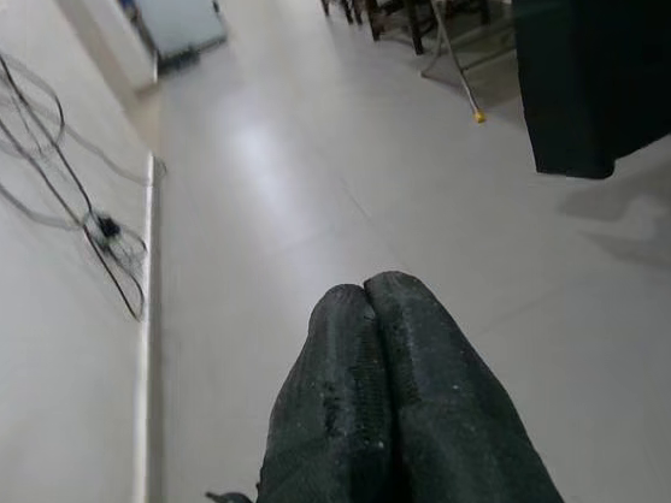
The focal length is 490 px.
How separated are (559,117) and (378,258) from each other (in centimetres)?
52.4

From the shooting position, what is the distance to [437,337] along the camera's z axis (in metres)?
0.073

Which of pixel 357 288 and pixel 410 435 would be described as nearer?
pixel 410 435

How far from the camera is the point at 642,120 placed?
2.998 ft

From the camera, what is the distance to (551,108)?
0.917m

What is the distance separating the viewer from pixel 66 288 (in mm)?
950

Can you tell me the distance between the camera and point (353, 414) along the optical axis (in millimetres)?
63

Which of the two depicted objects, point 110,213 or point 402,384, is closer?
point 402,384

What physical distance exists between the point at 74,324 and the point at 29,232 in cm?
18.6

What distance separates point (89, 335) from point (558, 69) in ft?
3.285

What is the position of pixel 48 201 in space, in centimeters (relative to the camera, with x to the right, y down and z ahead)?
(-59.0, -10.3, 101.9)

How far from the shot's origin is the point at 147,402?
1024mm

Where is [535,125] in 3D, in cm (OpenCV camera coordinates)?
(39.1, -24.5, 95.6)

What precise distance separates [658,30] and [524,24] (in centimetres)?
23.2

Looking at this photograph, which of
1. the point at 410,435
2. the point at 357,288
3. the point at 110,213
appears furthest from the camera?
the point at 110,213

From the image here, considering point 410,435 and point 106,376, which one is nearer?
point 410,435

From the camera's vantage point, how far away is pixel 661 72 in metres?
0.884

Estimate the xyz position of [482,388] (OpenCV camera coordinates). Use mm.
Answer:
(20, 18, 66)

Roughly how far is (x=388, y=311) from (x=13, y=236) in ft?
3.169

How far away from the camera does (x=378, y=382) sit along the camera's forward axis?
68mm

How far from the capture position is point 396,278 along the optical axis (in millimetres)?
91

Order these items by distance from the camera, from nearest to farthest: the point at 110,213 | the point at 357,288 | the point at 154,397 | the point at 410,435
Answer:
the point at 410,435 < the point at 357,288 < the point at 154,397 < the point at 110,213

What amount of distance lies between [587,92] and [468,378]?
0.952m
